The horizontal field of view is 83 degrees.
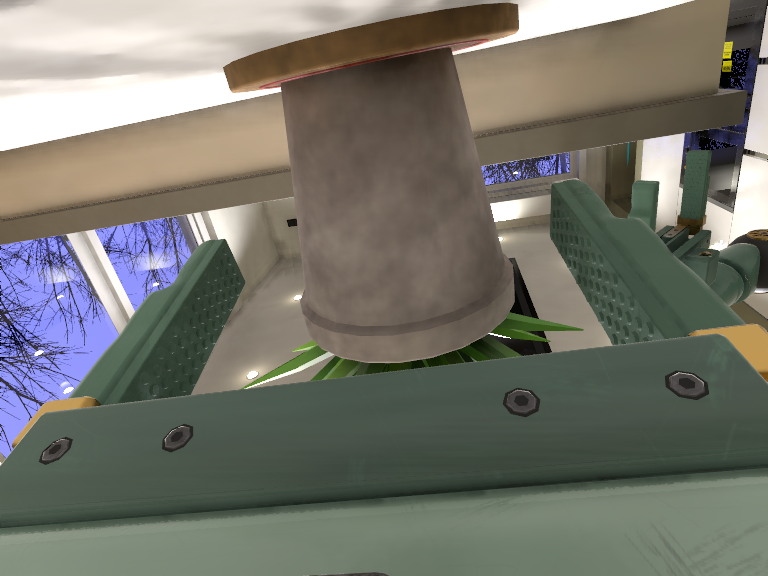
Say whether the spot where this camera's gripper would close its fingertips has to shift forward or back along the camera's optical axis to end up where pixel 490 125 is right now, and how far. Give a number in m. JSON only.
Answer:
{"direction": "forward", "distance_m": 0.427}

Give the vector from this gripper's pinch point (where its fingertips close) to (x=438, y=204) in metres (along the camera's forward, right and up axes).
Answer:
(-0.016, 0.016, 0.008)

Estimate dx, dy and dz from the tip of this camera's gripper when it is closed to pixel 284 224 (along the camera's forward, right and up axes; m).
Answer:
(4.736, -1.121, 0.697)

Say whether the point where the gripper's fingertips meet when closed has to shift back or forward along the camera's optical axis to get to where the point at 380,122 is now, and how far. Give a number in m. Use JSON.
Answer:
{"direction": "back", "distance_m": 0.026}

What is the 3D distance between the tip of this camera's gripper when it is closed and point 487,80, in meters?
0.491

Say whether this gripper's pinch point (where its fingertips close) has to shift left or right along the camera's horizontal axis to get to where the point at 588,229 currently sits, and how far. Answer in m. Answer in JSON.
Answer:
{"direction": "right", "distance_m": 0.053}

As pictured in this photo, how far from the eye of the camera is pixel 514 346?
2.694m

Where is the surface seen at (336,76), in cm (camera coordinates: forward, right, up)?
(12.3, -1.3, 6.0)

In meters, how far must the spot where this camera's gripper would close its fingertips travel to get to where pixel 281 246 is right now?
5.026

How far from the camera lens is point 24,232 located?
718 millimetres

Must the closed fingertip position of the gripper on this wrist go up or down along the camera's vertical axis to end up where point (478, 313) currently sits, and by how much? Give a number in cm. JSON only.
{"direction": "down", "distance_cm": 2.6}

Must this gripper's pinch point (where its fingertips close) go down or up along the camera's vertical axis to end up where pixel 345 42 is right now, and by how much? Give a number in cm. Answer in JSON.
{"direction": "up", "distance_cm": 4.0}

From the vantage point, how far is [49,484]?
0.206 ft

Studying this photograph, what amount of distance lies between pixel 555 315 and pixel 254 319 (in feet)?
7.988

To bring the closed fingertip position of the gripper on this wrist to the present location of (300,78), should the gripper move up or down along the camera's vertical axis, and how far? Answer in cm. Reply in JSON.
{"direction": "up", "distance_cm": 4.4}

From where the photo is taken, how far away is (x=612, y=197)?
4183 mm

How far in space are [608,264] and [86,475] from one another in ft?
0.354

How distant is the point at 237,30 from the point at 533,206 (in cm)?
454.8

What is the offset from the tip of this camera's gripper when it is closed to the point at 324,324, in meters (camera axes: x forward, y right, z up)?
(0.004, -0.022, -0.031)

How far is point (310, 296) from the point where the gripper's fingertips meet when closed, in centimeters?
3.7
